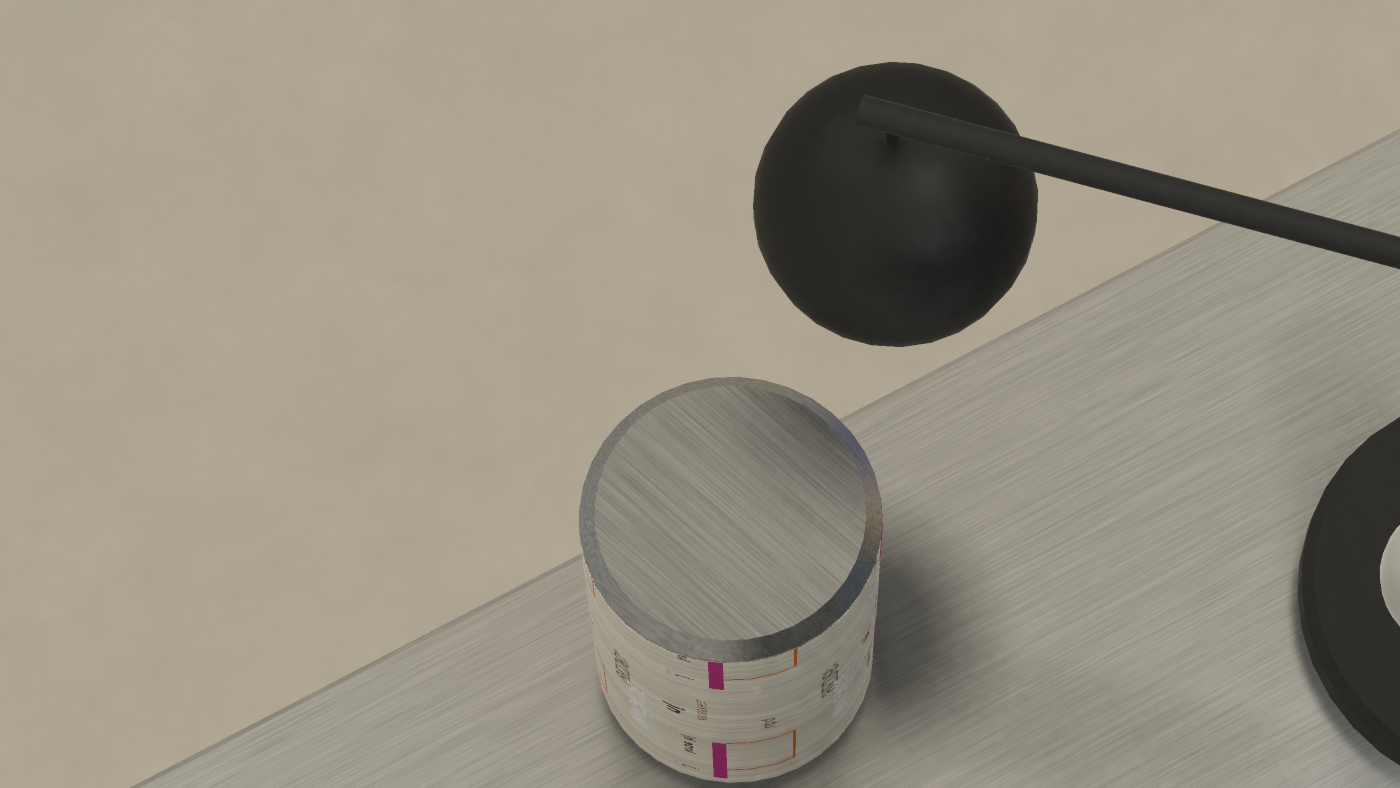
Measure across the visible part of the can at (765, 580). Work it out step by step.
Actual span: about 7.1 cm
Opposite edges: (585, 580), (878, 580)
Span in pixels = 878 - 585 = 293 px
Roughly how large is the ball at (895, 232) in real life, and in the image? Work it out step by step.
Actual span: about 6.6 cm
Opposite edges: (895, 62), (895, 346)
Span in pixels = 346 - 62 = 284 px
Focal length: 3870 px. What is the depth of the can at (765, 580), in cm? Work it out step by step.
Depth = focal length * actual span / span in pixels = 3870 * 7.1 / 293 = 93.8 cm
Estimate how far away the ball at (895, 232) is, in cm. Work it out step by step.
Depth = focal length * actual span / span in pixels = 3870 * 6.6 / 284 = 89.9 cm
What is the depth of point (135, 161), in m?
1.903
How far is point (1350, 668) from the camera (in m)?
1.022
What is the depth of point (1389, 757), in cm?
102.3
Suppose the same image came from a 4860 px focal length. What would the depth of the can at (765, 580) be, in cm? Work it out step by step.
Depth = focal length * actual span / span in pixels = 4860 * 7.1 / 293 = 117.8 cm
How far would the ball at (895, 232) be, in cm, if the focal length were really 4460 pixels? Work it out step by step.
Depth = focal length * actual span / span in pixels = 4460 * 6.6 / 284 = 103.6 cm
